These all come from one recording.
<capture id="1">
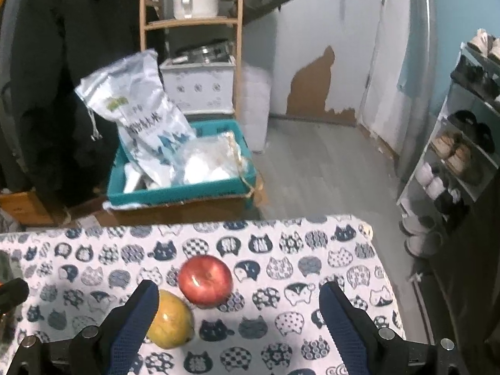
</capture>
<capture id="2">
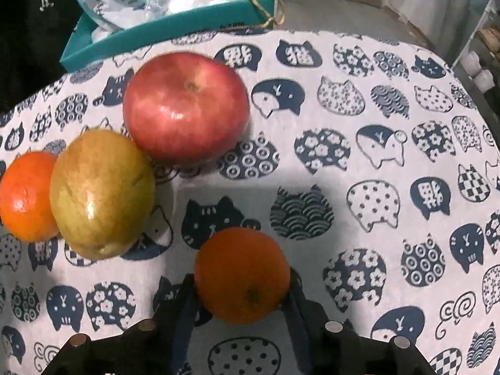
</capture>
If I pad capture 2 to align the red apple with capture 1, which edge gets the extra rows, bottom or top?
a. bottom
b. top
b. top

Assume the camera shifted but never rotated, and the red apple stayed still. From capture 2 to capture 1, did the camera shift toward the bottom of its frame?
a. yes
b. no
b. no

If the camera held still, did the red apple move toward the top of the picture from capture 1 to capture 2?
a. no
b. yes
b. yes

